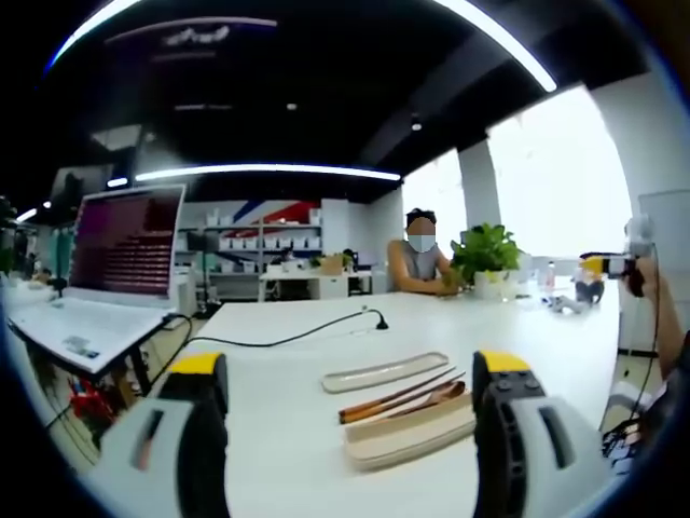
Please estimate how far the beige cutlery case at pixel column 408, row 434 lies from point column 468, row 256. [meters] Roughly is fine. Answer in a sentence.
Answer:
The 3D distance between the beige cutlery case at pixel column 408, row 434 and point column 468, row 256 comes to 1.0 m.
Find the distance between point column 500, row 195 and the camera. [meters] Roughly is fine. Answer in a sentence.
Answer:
The z-distance from the camera to point column 500, row 195 is 2.3 m.
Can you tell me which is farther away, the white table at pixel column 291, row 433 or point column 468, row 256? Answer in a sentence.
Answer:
Of the white table at pixel column 291, row 433 and point column 468, row 256, the one sitting further away is point column 468, row 256.
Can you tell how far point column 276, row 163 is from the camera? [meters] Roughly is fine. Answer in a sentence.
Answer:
The picture puts point column 276, row 163 at a depth of 3.5 m.
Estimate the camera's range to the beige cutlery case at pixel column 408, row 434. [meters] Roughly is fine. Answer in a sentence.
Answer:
The beige cutlery case at pixel column 408, row 434 appears at a camera distance of 0.2 m.
